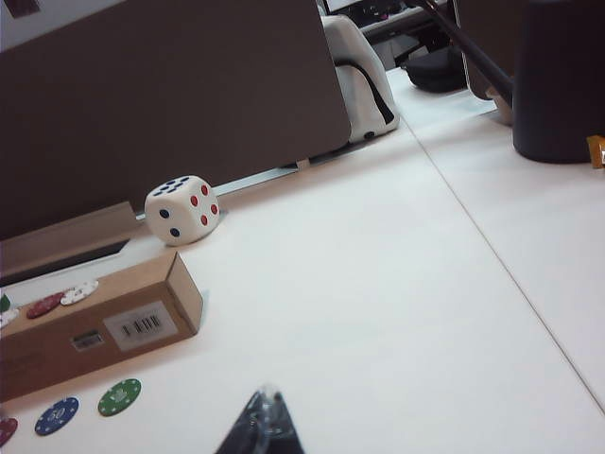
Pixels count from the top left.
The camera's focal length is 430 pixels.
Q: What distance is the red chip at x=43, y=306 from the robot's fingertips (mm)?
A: 427 mm.
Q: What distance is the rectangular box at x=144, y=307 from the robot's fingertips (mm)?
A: 347 mm.
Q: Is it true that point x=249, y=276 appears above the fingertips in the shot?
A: Yes.
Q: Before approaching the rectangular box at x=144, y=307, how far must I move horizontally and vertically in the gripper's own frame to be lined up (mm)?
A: Left by 151 mm and down by 198 mm.
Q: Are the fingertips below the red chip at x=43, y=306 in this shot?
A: Yes.
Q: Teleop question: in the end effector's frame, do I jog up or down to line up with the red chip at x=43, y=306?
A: Down.
